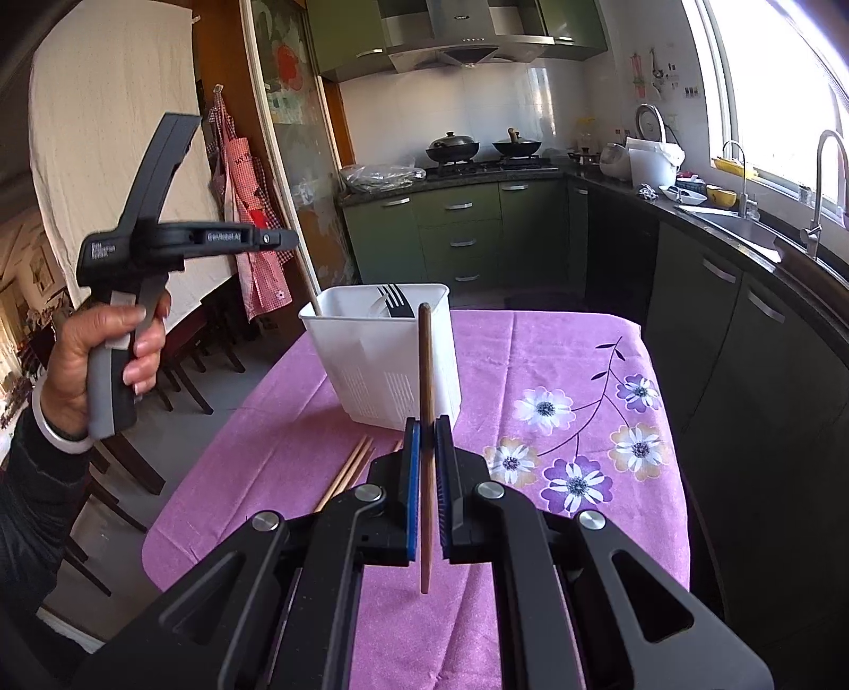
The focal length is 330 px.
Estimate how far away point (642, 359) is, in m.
0.378
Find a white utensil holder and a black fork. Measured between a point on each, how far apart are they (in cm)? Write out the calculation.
White utensil holder: pixel (382, 361), depth ≈ 30.0 cm
Black fork: pixel (396, 302), depth ≈ 32.7 cm
Gap in the image plane ≈ 5.9 cm
Depth gap = 32.7 - 30.0 = 2.7 cm
Straight-line distance = sqrt(gap in the image plane^2 + depth gap^2) = sqrt(5.9^2 + 2.7^2) = 6.5 cm
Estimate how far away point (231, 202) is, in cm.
106.2
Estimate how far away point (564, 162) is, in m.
1.689
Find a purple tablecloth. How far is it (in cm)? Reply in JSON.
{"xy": [557, 339], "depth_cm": 45.3}
